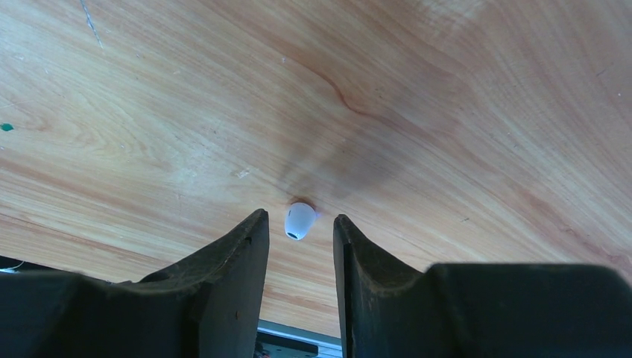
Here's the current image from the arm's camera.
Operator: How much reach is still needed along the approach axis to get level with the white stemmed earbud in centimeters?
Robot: 0.6 cm
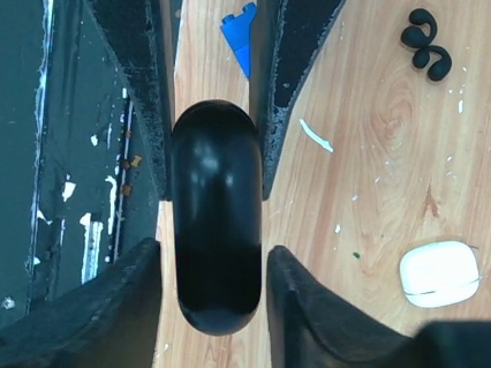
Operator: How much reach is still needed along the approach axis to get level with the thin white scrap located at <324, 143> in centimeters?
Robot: 18.2 cm
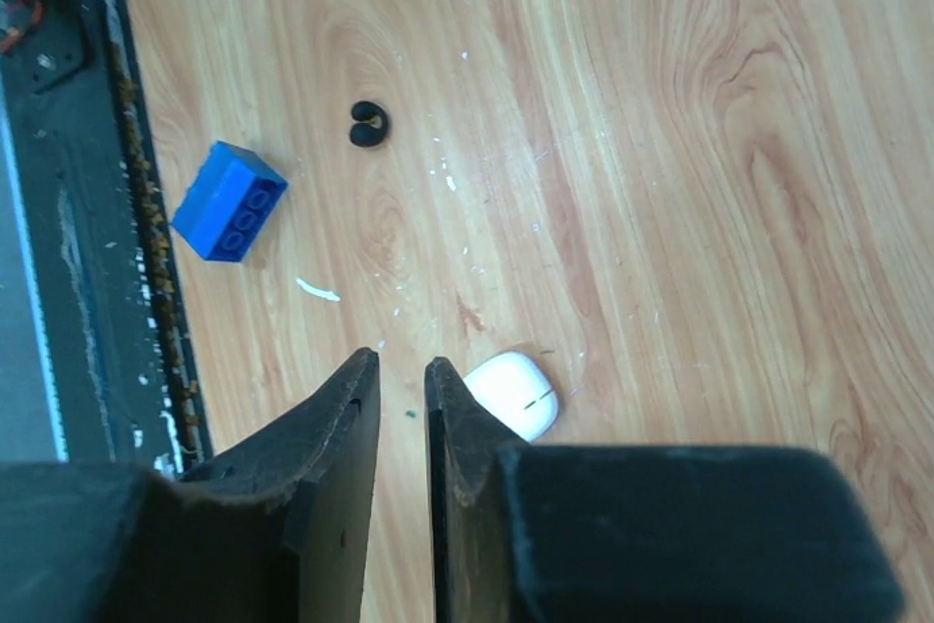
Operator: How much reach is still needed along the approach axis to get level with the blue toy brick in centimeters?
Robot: 18.6 cm
